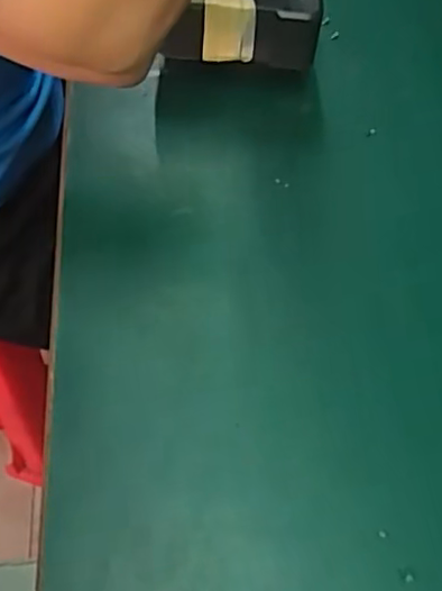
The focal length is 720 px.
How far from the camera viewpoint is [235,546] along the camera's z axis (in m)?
0.368

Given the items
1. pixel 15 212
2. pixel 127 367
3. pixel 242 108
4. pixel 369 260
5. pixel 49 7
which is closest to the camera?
pixel 49 7

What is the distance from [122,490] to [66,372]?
7.0 cm

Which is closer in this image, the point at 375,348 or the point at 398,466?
the point at 398,466

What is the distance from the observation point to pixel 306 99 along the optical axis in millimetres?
533

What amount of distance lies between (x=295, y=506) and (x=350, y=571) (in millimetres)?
39

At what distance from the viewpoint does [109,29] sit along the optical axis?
0.375m

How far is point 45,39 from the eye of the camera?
372 mm

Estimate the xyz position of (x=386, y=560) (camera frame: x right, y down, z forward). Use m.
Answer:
(0.082, 0.129, 0.367)

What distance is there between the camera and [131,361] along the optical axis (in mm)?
409

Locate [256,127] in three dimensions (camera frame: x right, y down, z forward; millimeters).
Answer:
(26, -123, 519)

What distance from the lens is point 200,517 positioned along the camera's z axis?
374 millimetres

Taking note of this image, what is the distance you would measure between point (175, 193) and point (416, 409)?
0.207 m

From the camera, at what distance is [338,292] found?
452mm

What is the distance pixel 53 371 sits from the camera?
402 mm

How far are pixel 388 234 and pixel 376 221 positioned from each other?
1.2cm

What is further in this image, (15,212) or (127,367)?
(15,212)

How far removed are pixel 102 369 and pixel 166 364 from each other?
36 millimetres

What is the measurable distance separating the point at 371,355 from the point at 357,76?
0.794 feet

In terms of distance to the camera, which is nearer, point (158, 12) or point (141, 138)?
point (158, 12)

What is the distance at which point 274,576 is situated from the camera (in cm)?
36.2

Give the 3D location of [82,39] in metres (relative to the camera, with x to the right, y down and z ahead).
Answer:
(-0.074, -0.136, 0.376)

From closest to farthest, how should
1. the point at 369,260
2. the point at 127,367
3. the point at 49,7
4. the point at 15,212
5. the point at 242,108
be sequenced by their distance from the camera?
the point at 49,7 → the point at 127,367 → the point at 369,260 → the point at 242,108 → the point at 15,212
